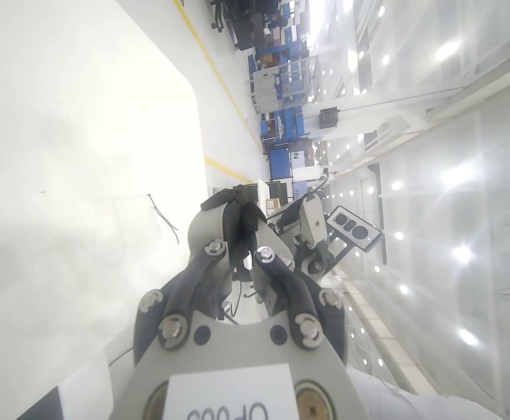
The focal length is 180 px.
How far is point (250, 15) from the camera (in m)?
2.830
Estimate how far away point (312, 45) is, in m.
5.010
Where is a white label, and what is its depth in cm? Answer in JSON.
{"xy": [261, 393], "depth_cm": 4.9}
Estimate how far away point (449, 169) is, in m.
3.629
